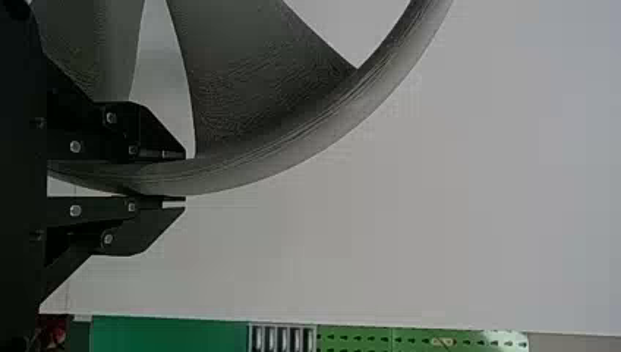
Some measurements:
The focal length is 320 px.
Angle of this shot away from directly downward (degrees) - 6°
